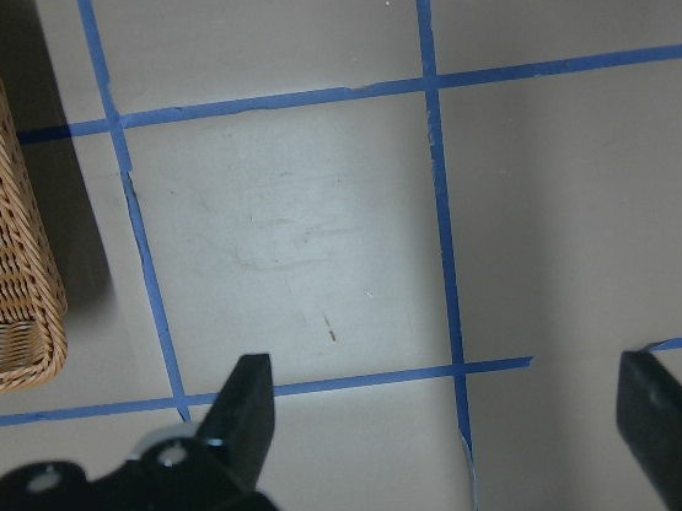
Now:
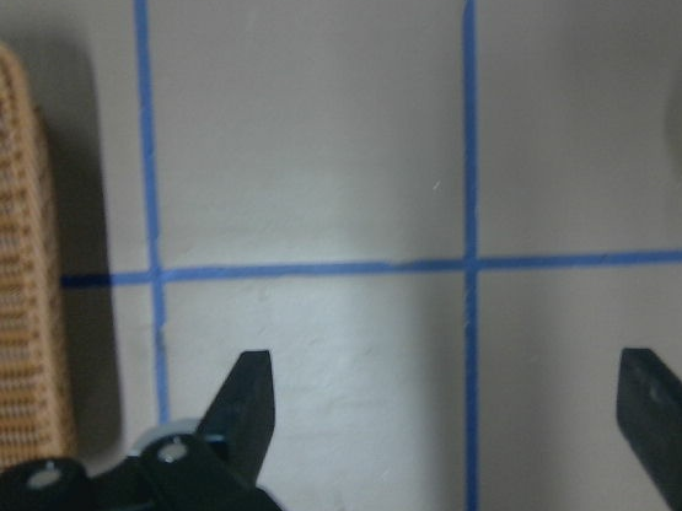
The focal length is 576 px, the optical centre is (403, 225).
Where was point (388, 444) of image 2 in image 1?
[366, 268]
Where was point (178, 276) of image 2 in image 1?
[137, 121]
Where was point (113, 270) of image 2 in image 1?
[70, 121]
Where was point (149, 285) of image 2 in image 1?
[109, 132]
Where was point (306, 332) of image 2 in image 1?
[274, 166]
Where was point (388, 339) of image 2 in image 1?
[356, 166]
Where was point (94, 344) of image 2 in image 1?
[65, 198]
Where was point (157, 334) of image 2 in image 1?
[127, 182]
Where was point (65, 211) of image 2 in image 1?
[10, 63]
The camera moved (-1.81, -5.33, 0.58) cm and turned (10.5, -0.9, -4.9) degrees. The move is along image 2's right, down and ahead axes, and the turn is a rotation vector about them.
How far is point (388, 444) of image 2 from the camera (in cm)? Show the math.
Same point in image 1: (366, 268)
Lens distortion: small
Corrected for the turn = (366, 268) rotated by (-10.5, 0.9, 4.9) degrees = (366, 374)
Disparity in y = 374 - 444 = -70 px
Pixels from centre = 374 - 225 = 149 px
Depth = (focal length * move down - pixels from centre * move ahead) / disparity = (576 * (-5.33) - 149 * 0.58) / (-70) = (-3070.08 - 86.42) / (-70) = -3156.5 / (-70) = 45.1 cm
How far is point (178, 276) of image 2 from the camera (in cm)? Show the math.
Same point in image 1: (137, 121)
Lens distortion: small
Corrected for the turn = (137, 121) rotated by (-10.5, 0.9, 4.9) degrees = (158, 207)
Disparity in y = 207 - 276 = -69 px
Pixels from centre = 207 - 225 = -18 px
Depth = (focal length * move down - pixels from centre * move ahead) / disparity = (576 * (-5.33) - (-18) * 0.58) / (-69) = (-3070.08 - (-10.44)) / (-69) = -3059.64 / (-69) = 44.3 cm
